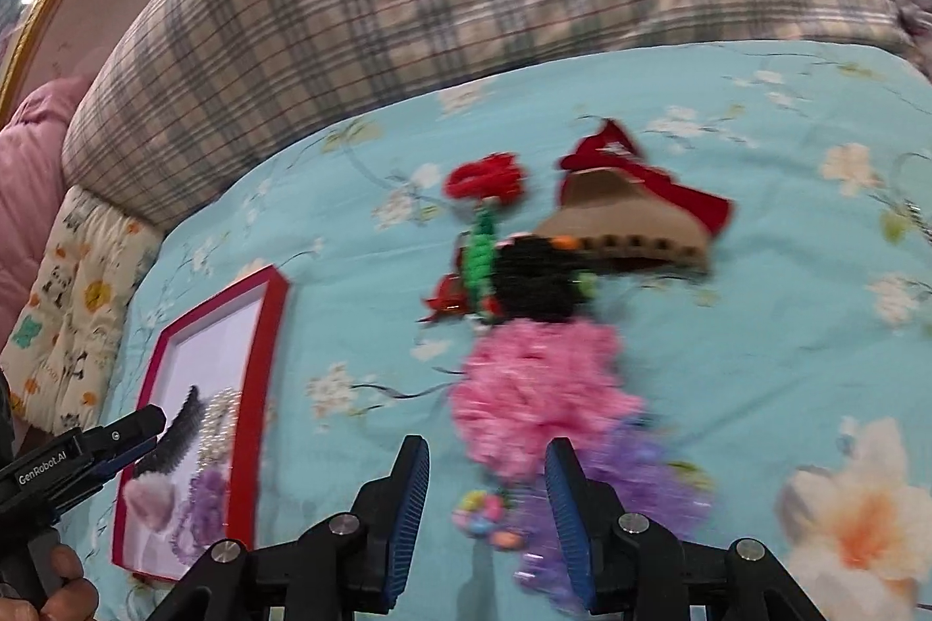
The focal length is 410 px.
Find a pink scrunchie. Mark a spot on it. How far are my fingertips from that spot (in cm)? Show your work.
Where the fingertips would meet: pixel (483, 455), depth ≈ 12.9 cm
Pink scrunchie: pixel (536, 383), depth ≈ 16.6 cm
Ahead = object depth − fingertip depth = 16.6 − 12.9 = 3.7 cm
Right of the fingertips ≈ 2.2 cm
Down from the fingertips ≈ -2.0 cm
Total distance = √(ahead² + right² + down²) = √(3.7² + 2.2² + (-2.0)²) = 4.7 cm
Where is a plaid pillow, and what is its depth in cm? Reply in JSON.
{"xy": [368, 8], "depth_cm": 32.4}
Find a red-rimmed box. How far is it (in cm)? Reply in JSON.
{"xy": [222, 344], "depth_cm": 36.2}
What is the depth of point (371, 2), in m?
0.319
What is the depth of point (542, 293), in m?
0.200
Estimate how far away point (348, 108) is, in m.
0.422
